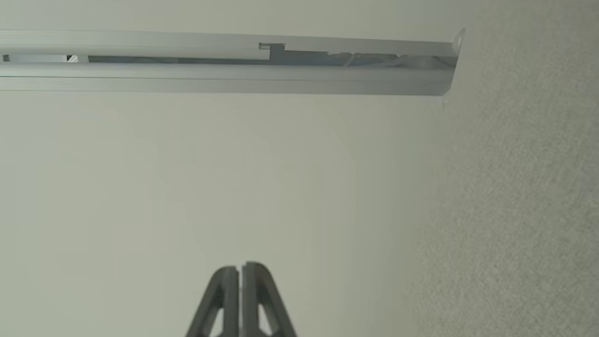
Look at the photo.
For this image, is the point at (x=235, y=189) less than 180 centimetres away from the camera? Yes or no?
yes
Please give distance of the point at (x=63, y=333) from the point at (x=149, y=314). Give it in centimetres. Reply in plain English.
The vector from the point at (x=63, y=333) to the point at (x=149, y=314) has a length of 18.2 centimetres.
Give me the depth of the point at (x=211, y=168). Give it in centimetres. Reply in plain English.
The point at (x=211, y=168) is at a depth of 71.0 centimetres.
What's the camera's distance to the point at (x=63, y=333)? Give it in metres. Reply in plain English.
Along the camera's viewing axis, the point at (x=63, y=333) is 0.805 metres out.
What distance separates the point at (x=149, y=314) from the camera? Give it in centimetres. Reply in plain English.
The z-distance from the camera to the point at (x=149, y=314) is 80.8 centimetres.
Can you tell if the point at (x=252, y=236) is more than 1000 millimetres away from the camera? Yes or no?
no
